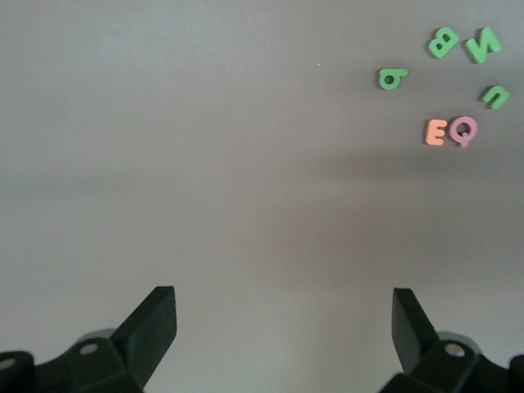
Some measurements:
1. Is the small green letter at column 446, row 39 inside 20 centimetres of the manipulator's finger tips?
No.
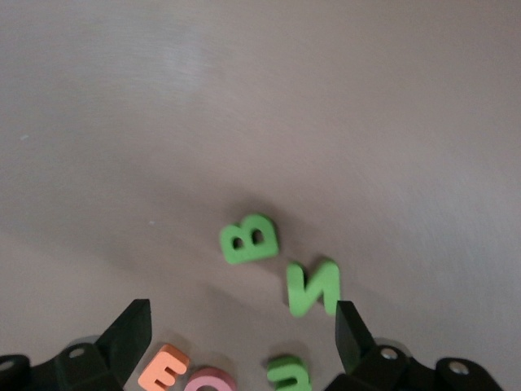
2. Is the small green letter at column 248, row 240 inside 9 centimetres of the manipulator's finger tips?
Yes.
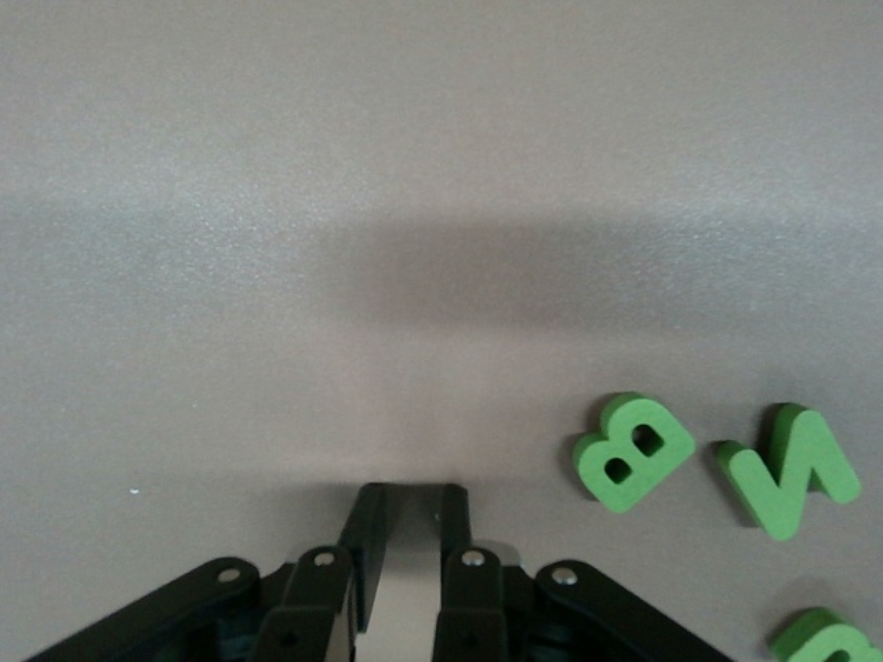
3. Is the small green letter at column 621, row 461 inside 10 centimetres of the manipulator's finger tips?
Yes.
